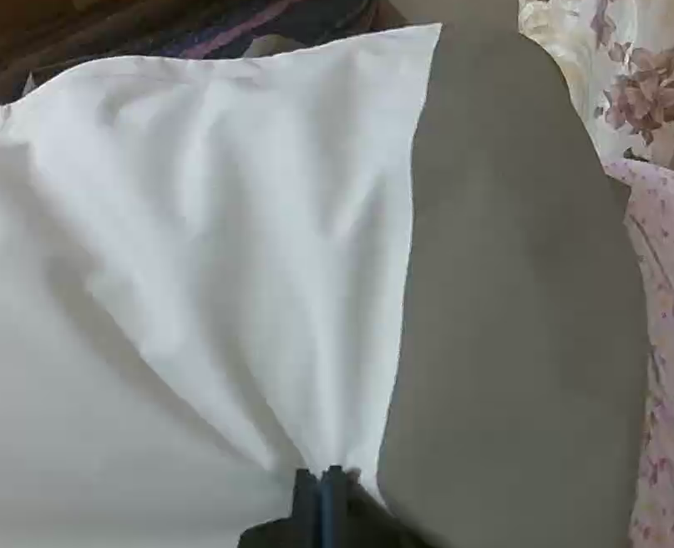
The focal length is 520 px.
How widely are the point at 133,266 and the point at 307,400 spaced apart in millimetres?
75

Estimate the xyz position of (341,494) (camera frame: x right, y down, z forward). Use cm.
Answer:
(0.1, 4.7, 10.4)

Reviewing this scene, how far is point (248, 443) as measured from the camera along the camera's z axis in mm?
125

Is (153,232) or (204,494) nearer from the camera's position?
(204,494)

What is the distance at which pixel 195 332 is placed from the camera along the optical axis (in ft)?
0.463

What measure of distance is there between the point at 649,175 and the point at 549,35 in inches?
5.12

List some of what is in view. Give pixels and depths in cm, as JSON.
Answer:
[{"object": "large white cloth", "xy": [53, 304], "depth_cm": 15.2}]

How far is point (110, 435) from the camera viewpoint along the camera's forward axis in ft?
0.409

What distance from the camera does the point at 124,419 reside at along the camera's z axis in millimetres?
128

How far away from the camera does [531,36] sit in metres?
0.337

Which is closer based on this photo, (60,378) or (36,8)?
(60,378)

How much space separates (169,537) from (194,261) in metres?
0.083

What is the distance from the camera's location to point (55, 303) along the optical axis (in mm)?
152

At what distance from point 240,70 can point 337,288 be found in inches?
6.43

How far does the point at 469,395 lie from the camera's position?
0.112 m

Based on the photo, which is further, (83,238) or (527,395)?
(83,238)

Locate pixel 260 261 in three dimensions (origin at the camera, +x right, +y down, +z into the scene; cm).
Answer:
(-2.3, -0.4, 15.6)

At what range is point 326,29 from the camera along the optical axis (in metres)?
1.410
